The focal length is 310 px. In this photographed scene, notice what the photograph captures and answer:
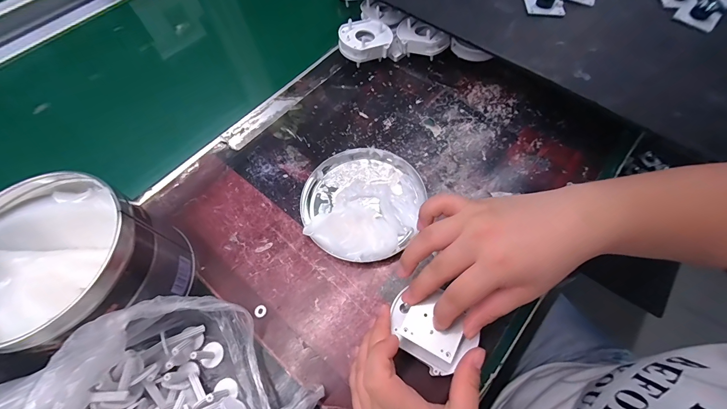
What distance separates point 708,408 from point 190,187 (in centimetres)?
46.4

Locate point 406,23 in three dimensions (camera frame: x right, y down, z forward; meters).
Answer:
(0.058, -0.243, 0.419)

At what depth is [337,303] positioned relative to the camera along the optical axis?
28.9 cm

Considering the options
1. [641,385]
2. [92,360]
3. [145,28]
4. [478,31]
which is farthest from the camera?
[145,28]

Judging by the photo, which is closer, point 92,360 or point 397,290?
point 92,360

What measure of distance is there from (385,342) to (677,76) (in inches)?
15.79

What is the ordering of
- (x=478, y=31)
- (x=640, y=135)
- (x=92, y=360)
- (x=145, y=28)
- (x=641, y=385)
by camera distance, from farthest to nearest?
(x=145, y=28) → (x=478, y=31) → (x=640, y=135) → (x=641, y=385) → (x=92, y=360)

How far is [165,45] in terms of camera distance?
665 mm

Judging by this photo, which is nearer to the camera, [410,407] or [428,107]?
[410,407]

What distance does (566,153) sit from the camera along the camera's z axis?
1.161 feet

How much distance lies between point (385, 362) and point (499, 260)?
0.098 m

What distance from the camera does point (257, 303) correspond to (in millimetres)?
292

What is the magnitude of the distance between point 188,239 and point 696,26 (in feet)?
2.091

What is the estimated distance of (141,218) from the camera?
254mm

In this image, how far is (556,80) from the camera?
1.080 feet

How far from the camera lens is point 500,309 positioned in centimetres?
22.0

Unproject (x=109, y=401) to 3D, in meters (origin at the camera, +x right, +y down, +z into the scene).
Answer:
(-0.182, 0.141, 0.223)

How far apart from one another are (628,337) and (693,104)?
649 millimetres

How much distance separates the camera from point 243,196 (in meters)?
0.347

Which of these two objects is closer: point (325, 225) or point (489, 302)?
point (489, 302)

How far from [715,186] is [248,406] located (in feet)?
1.258

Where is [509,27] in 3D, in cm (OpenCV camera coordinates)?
(17.5, -21.3, 37.5)

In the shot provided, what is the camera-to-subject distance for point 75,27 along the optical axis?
0.545 metres
